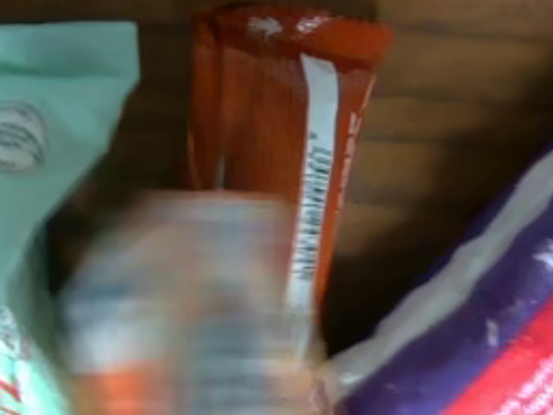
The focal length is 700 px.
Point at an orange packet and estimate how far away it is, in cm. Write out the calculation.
Position in the image: (285, 59)
Edges: (189, 127), (347, 170)
Size in the image = √((347 − 189)² + (170 − 127)²) = 164 px
True size ≈ 4.0 cm
Depth = focal length × true size ÷ size in the image = 700 × 4.0 ÷ 164 = 17.1 cm
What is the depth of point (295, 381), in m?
0.144
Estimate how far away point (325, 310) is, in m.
0.197
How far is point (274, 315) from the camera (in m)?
0.143
